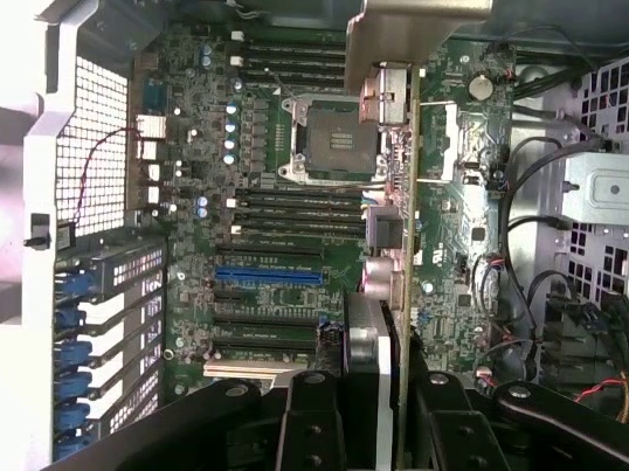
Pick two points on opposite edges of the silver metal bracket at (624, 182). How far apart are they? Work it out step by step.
Actual size ≈ 4.7 cm
Edges: (622, 225), (626, 156)
Size in the image = sqrt((626 - 622)^2 + (225 - 156)^2) = 69 px
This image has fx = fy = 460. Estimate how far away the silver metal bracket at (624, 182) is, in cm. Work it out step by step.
Depth = focal length * actual size / size in the image = 460 * 4.7 / 69 = 31.3 cm
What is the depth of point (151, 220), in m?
0.376
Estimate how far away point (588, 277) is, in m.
0.370
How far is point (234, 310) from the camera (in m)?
0.392
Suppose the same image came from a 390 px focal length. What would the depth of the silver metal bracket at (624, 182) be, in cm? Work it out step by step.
Depth = focal length * actual size / size in the image = 390 * 4.7 / 69 = 26.6 cm
